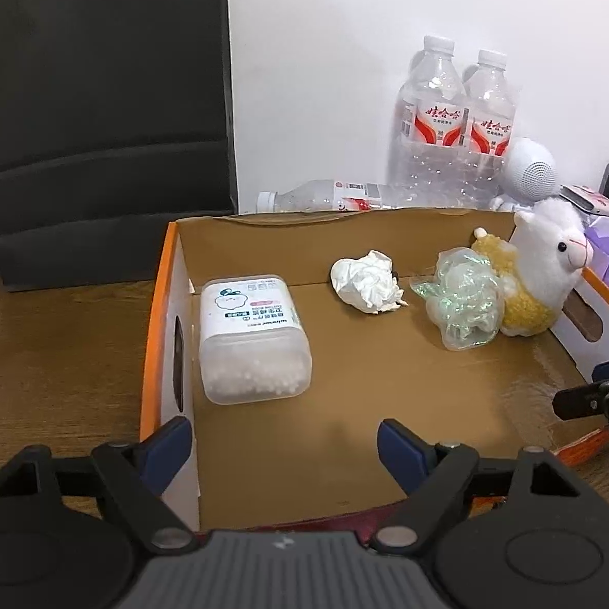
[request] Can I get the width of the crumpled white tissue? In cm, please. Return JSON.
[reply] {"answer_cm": 4.8}
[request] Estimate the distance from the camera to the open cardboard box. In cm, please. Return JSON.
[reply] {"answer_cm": 19.5}
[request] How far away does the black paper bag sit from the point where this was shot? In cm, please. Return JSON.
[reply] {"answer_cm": 23.5}
